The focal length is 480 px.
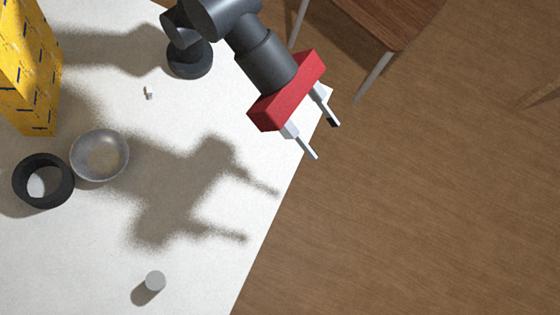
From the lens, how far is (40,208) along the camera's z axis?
2.996ft

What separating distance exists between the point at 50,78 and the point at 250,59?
478 millimetres

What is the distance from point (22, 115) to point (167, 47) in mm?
325

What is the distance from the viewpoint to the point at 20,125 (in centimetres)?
90.8

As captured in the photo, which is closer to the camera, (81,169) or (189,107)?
(81,169)

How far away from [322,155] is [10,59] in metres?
1.39

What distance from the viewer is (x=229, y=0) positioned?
2.124 ft

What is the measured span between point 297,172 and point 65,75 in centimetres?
109.4

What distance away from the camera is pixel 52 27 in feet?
3.42

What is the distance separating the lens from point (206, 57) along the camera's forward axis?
3.422 feet

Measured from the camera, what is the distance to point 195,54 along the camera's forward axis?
1000mm

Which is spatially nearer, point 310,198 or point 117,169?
point 117,169

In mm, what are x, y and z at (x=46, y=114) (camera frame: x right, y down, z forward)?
(-449, -84, 915)

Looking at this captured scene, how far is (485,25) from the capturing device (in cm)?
234.2

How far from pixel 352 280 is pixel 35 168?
1269mm

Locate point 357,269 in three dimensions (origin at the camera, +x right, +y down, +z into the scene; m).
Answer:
(0.304, 0.438, 1.857)

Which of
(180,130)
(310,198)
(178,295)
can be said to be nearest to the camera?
(178,295)

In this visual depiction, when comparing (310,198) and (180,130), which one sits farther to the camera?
(310,198)

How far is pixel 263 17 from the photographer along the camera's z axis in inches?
84.65

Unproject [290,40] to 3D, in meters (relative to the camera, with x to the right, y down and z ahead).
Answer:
(0.047, -0.508, 2.060)

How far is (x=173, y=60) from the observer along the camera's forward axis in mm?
1027

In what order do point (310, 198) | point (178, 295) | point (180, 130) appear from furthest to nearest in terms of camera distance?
point (310, 198) → point (180, 130) → point (178, 295)

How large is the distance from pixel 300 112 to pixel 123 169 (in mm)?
400
